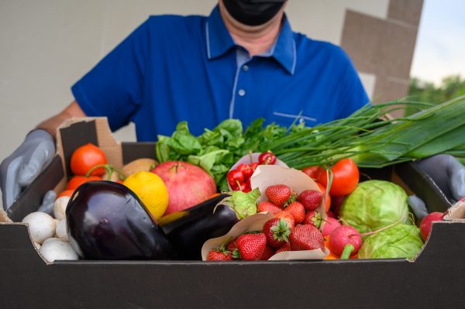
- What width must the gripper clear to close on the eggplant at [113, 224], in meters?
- The eggplant at [113, 224]: about 0.100 meters.
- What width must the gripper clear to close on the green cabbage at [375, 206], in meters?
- The green cabbage at [375, 206]: about 0.115 meters.
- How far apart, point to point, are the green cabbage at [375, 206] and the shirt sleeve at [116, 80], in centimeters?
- Around 69.1 centimeters.
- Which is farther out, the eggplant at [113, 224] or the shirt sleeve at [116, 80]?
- the shirt sleeve
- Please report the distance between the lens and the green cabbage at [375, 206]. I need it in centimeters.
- The camera is 106.1 centimeters from the green cabbage at [375, 206].
